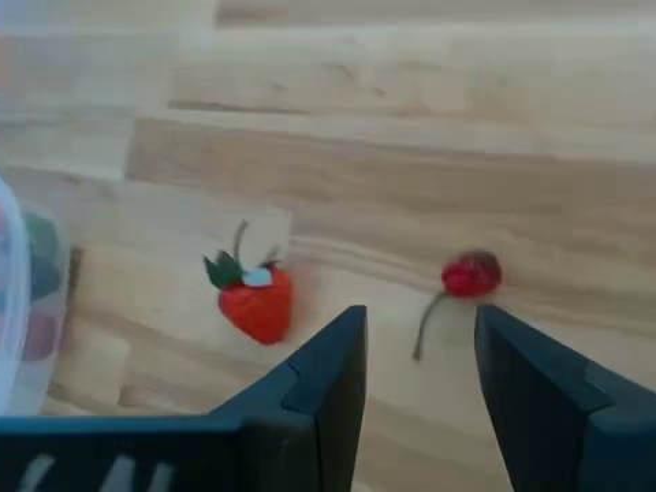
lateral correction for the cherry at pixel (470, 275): 1 inch to the right
